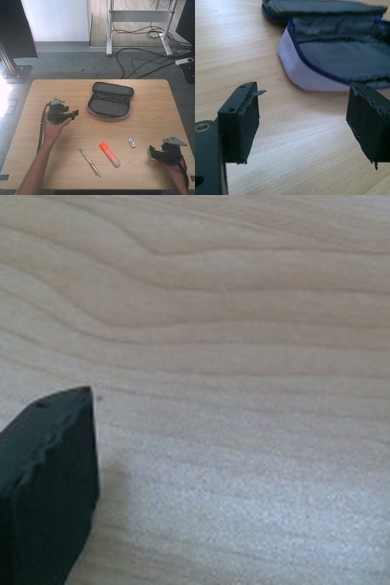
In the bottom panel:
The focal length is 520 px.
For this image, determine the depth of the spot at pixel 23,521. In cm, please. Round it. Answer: Roughly 7 centimeters.
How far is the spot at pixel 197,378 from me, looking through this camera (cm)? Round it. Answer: Somewhere near 12 centimeters.
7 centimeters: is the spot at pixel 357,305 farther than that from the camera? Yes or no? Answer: yes
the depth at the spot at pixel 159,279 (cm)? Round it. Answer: Close to 13 centimeters.
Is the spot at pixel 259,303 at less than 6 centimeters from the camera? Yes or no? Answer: no
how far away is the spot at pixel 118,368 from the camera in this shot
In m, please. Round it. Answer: It's 0.12 meters away.
